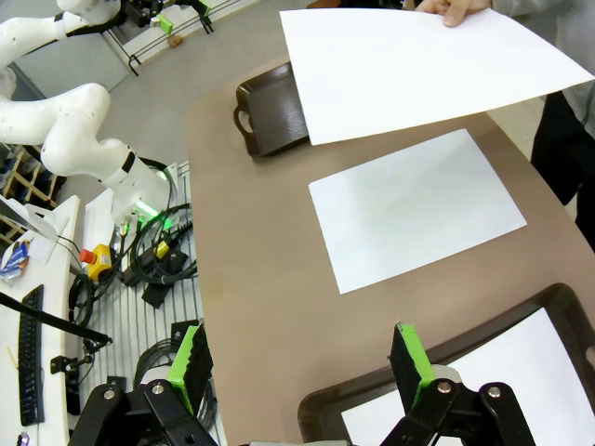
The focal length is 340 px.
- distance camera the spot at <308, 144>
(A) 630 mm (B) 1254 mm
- A
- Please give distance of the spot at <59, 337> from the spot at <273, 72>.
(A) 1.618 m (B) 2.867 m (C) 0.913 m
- C
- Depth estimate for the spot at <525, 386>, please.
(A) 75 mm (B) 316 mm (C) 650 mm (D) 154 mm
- B
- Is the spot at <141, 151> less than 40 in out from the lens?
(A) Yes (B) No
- B
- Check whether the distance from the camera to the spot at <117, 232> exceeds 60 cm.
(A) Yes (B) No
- A
